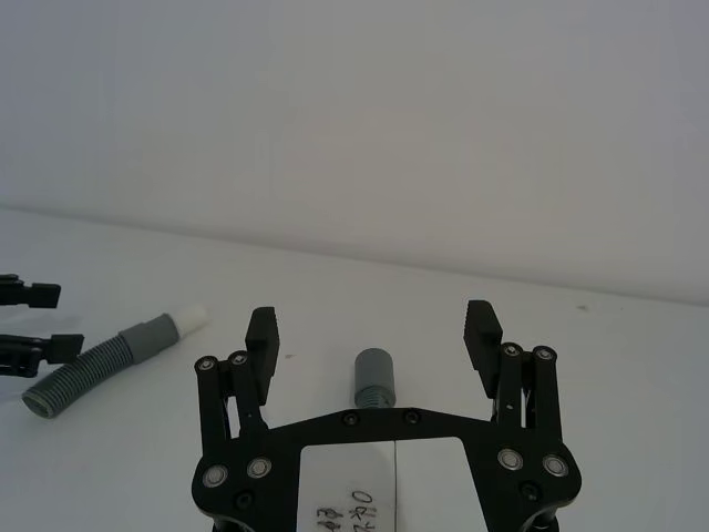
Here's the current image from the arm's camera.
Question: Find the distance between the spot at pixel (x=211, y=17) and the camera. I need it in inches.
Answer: approx. 15 in

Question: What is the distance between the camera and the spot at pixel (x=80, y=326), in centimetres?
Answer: approx. 39 cm

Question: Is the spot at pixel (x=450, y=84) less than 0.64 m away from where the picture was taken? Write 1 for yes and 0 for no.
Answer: 1

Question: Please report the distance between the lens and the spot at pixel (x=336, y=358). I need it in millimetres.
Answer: approx. 354 mm

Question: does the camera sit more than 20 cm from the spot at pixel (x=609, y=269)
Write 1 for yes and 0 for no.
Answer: 1

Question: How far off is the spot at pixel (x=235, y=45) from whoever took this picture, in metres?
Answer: approx. 0.40 m

